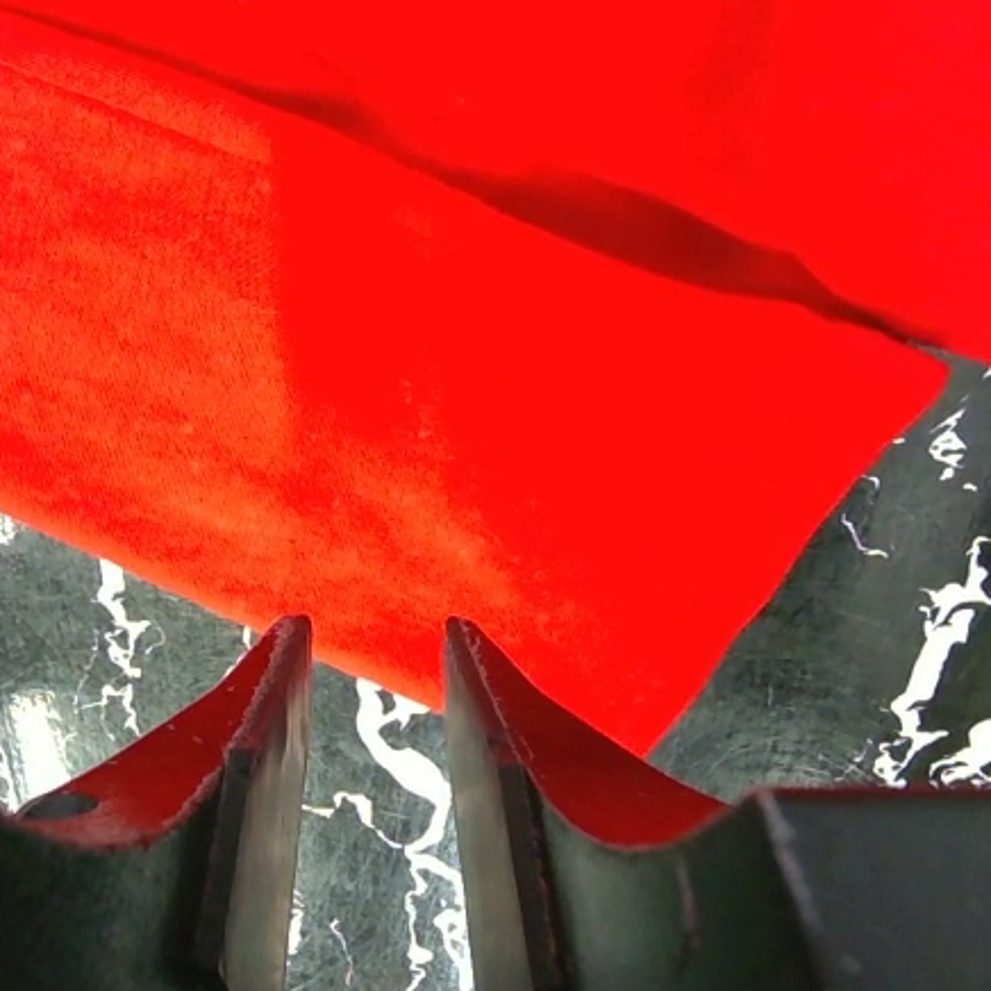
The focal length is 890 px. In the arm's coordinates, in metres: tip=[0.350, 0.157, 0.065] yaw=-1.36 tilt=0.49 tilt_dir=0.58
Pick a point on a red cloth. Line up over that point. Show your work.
Red cloth: at (382, 303)
Spot straight below the gripper: (422, 515)
Error right in the image ~ -0.008 m
Error up in the image ~ 0.047 m
Image right, in the arm's axes = (cos(yaw), sin(yaw)) = (cos(-1.36), sin(-1.36)) = (0.209, -0.978)
Image up, in the arm's axes = (-sin(yaw), cos(yaw)) = (0.978, 0.209)
Move = error right * image right + error up * image up = -0.008 * (0.209, -0.978) + 0.047 * (0.978, 0.209) = (0.044, 0.018) m
Goal = tip + move = (0.350, 0.157) + (0.044, 0.018) = (0.394, 0.175) m
Distance to move = sqrt(0.044**2 + 0.018**2) = 0.048 m
Lined up before the move (within 0.02 m)? 0.048 >= 0.02, so no
